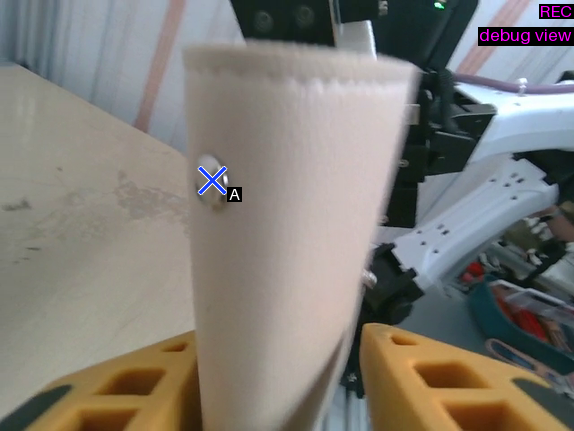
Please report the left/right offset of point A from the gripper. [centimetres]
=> left by 1.0
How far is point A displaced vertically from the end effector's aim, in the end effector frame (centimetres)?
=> up by 5.5
